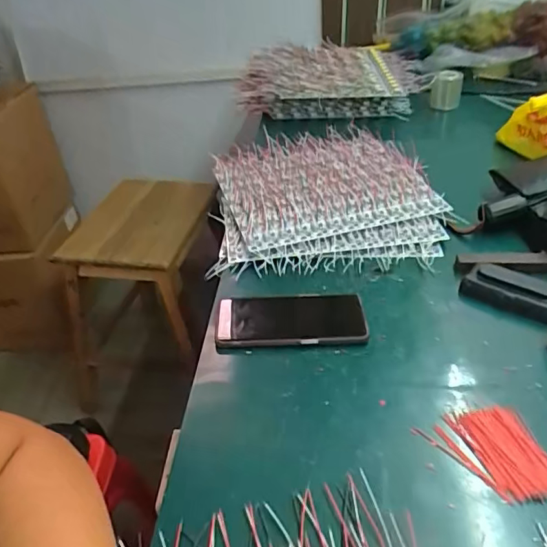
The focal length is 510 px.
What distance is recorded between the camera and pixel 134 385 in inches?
49.33

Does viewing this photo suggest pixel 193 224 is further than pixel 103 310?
No

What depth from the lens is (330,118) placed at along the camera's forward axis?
1.020 meters

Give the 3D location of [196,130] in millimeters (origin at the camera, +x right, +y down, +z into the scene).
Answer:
(-180, -337, 1206)

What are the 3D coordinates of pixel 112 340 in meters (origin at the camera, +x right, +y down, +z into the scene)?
(-0.542, 0.226, 1.729)

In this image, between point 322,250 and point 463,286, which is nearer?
point 463,286

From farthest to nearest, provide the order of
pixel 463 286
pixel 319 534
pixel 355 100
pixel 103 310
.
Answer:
1. pixel 103 310
2. pixel 355 100
3. pixel 463 286
4. pixel 319 534

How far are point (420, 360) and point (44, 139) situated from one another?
124.0cm

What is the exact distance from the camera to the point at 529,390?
0.485 m

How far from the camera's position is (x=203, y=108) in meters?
1.169

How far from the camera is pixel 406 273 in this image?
63.1cm

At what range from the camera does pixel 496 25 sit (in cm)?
101.0

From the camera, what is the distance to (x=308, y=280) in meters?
0.632

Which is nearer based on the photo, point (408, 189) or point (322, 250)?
point (322, 250)

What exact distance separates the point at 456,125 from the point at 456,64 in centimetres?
13.8

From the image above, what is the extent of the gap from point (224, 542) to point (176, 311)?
2.509 ft

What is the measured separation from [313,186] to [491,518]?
0.491 m

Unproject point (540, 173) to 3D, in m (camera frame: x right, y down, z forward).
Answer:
(0.363, -0.135, 0.695)

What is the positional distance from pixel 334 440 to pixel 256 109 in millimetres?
768

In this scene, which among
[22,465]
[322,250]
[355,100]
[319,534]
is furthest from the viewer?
[355,100]

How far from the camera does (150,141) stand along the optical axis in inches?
54.67

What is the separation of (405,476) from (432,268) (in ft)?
0.946

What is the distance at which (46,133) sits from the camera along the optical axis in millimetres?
1393
